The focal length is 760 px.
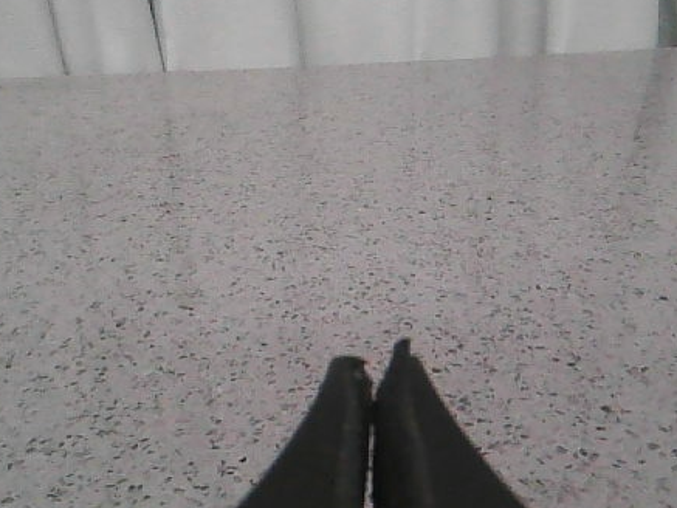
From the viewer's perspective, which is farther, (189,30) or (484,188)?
(189,30)

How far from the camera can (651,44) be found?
61.0cm

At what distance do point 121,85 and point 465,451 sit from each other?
520 mm

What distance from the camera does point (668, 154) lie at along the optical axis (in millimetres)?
413

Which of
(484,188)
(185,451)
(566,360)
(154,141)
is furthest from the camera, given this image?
(154,141)

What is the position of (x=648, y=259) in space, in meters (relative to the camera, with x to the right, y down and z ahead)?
(0.129, 0.002, 0.314)

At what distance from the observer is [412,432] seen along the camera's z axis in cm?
9.0

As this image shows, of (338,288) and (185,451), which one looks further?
(338,288)

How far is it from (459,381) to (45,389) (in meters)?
0.134

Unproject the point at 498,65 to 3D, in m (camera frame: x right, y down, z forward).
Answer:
(0.124, -0.146, 0.578)

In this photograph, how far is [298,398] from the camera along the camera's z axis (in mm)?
247

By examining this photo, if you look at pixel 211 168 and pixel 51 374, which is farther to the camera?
pixel 211 168

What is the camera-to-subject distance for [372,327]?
10.99 inches

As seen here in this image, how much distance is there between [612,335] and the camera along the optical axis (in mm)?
269

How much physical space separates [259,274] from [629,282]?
0.148m

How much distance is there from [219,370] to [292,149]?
8.02 inches

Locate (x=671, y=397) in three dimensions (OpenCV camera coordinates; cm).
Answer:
(10.4, 4.5, 24.0)

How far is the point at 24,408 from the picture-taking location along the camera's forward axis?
0.819ft

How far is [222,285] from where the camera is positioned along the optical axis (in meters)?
0.309

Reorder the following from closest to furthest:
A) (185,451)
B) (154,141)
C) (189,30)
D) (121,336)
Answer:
(185,451), (121,336), (154,141), (189,30)

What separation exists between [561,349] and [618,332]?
0.025m

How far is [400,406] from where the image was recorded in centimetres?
9.6

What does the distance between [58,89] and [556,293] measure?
16.04 inches
